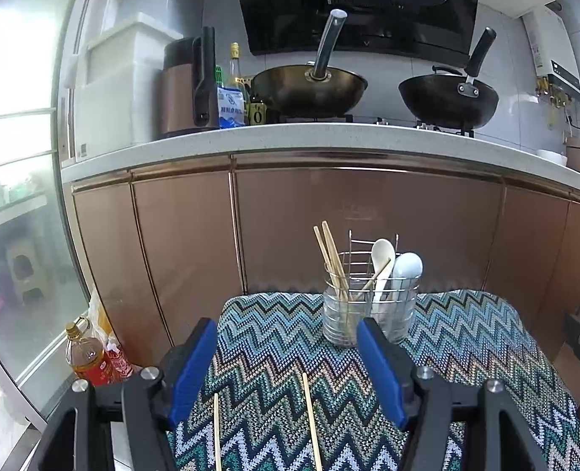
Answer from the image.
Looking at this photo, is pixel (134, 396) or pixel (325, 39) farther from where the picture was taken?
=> Pixel (325, 39) lies farther out.
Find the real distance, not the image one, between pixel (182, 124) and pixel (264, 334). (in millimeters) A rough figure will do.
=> Estimated: 468mm.
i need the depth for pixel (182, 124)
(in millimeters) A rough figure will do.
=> Roughly 502mm.
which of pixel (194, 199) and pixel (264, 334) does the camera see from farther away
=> My answer is pixel (194, 199).
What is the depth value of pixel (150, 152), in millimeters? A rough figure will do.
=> Somewhere near 478mm.
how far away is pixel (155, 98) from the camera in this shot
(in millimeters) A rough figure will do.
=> About 510mm from the camera.
